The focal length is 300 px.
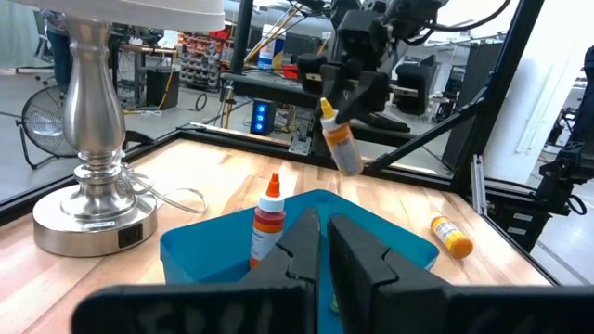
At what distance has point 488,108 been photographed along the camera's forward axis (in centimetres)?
81.3

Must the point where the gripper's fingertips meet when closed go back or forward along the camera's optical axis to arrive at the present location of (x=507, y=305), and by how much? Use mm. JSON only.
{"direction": "back", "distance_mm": 73}

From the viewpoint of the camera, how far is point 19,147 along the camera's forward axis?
7.682ft

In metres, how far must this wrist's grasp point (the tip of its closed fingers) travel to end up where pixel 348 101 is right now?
0.28

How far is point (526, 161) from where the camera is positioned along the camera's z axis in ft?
11.20

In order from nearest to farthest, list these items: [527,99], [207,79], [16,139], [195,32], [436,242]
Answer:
[195,32] < [436,242] < [16,139] < [527,99] < [207,79]

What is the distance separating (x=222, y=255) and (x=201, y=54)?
4.83 metres

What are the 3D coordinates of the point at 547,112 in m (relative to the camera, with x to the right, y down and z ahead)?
(2.684, -0.623, 3.221)

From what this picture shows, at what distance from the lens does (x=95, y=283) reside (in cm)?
33.8

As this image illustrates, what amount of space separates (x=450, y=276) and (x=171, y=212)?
47.0 centimetres

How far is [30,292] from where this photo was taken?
1.032 ft

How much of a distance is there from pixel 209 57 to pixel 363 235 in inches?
197.68

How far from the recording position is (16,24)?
3573 millimetres

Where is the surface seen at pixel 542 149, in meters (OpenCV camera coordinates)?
(2.723, -0.228, 3.331)

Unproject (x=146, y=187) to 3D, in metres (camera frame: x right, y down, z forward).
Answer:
(-0.227, 0.026, 0.443)

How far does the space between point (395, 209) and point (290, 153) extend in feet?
1.15

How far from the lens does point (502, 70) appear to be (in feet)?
2.50

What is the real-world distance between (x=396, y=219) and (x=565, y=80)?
3662 mm

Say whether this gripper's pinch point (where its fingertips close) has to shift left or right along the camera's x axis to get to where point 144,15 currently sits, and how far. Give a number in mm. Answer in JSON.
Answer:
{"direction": "left", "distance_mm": 140}

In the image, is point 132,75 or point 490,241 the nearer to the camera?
point 490,241

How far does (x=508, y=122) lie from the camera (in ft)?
11.36

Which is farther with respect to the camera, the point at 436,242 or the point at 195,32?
the point at 436,242

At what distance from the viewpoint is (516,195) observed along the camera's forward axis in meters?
0.92

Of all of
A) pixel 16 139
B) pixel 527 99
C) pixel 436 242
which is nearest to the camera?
pixel 436 242

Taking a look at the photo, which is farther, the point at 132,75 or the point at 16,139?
the point at 132,75

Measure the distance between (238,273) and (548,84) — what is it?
405.6 cm

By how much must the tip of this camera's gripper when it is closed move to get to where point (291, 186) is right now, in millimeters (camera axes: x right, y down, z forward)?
(-28, 19, 604)
